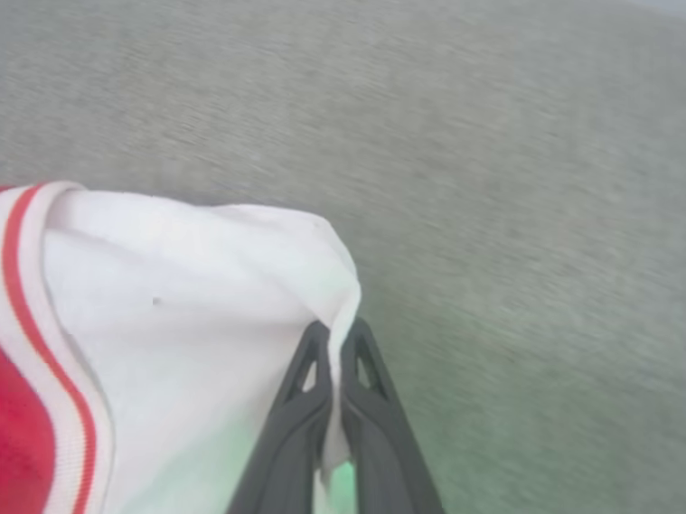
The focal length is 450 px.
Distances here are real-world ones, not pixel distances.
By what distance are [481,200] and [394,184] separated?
3.2 cm

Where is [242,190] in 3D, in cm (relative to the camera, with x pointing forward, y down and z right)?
(16.7, -2.5, -3.8)

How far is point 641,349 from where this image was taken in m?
0.149

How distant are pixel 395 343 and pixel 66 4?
0.218 metres

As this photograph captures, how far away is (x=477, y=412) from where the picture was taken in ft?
0.469

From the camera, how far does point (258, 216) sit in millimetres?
129

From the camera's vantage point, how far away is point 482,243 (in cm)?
16.0

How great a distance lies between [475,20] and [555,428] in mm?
168

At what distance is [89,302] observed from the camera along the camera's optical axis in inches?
5.06

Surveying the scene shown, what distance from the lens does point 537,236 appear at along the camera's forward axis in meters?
0.161

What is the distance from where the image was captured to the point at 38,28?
198mm

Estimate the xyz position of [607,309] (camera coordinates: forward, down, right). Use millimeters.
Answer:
(153, 18, 89)

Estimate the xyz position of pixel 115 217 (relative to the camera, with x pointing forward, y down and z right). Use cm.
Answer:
(13.0, -1.2, -6.8)

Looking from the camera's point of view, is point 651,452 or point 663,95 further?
point 663,95

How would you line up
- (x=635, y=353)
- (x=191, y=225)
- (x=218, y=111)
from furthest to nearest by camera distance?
(x=218, y=111) > (x=635, y=353) > (x=191, y=225)

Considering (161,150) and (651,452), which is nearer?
(651,452)

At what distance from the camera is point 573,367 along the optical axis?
14.7 cm

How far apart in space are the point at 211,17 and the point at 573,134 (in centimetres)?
16.2

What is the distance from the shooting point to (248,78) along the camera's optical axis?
0.184m

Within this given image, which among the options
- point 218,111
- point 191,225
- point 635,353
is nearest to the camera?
point 191,225

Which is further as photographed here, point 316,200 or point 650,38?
point 650,38

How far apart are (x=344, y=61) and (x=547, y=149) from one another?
8.9 cm

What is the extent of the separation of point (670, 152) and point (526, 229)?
7.0 centimetres
